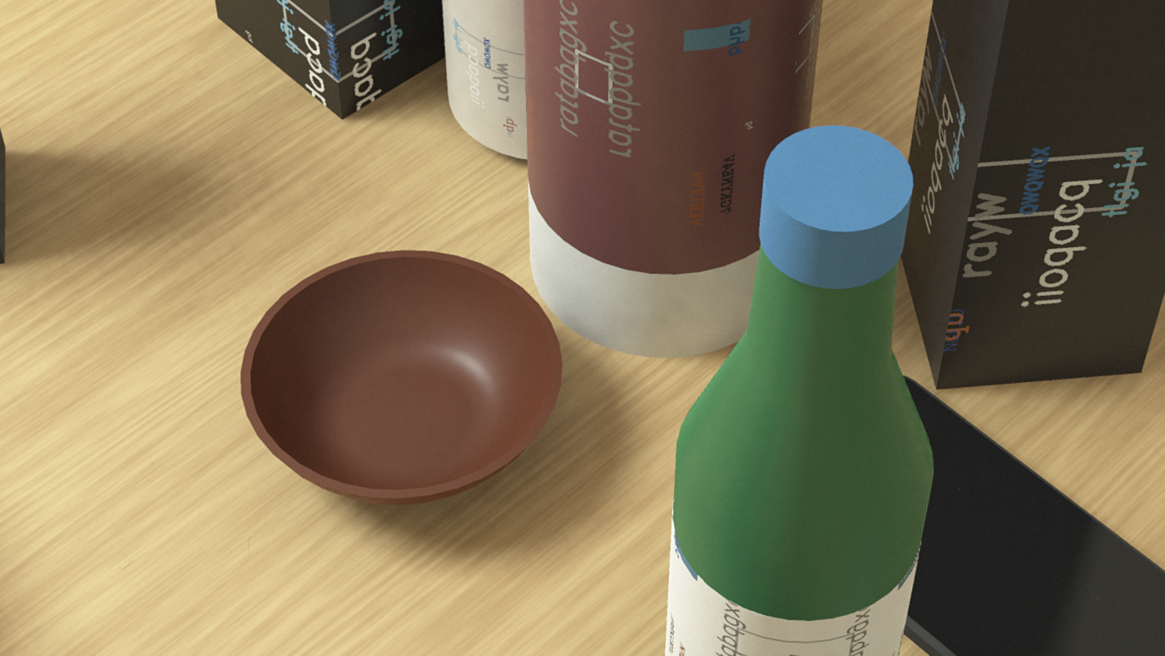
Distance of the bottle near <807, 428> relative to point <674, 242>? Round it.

~0.20 m

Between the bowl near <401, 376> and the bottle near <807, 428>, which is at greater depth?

That's the bowl.

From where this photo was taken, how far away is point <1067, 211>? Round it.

0.66 m, roughly.

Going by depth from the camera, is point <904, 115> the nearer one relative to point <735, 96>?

no

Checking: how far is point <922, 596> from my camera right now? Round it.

Estimated at 0.66 m.

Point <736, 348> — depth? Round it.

0.51 m.

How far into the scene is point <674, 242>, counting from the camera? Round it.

Maybe 0.69 m.

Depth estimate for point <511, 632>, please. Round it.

Approximately 0.66 m.

